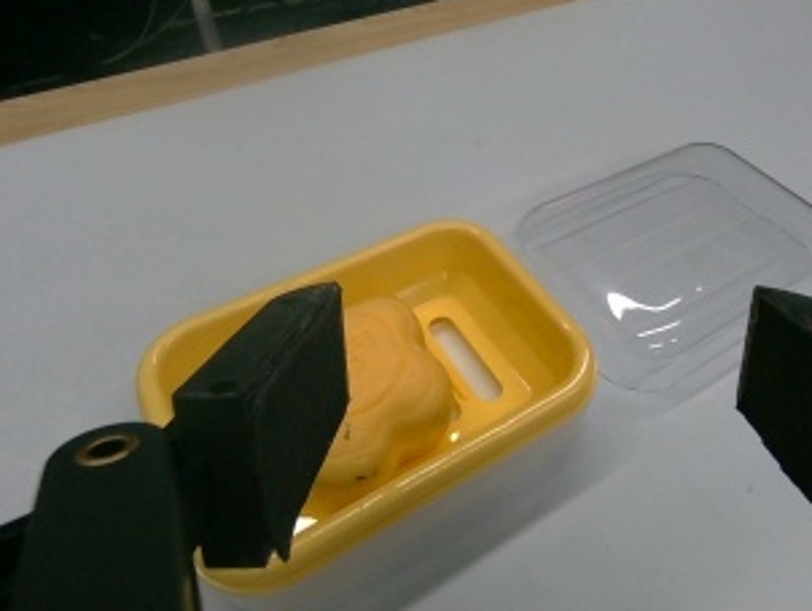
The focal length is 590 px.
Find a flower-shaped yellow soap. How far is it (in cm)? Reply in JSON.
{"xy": [401, 402], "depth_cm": 16.4}
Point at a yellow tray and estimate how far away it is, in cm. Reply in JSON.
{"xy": [444, 267], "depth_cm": 23.2}
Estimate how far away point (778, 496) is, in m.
0.196
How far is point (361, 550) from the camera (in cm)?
17.8
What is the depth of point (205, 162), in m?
0.302
